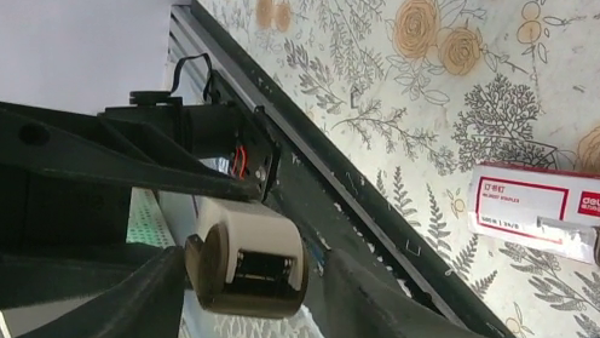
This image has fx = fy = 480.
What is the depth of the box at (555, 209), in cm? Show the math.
True span ≈ 3.8 cm
Endpoints: (551, 253), (560, 172)
Apparent span = √((560 − 551)² + (253 − 172)²) = 81 px
Depth = focal length × true span ÷ apparent span = 480 × 3.8 ÷ 81 = 22.5 cm
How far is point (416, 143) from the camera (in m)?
0.31
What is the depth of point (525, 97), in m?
0.24
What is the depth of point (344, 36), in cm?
36.8
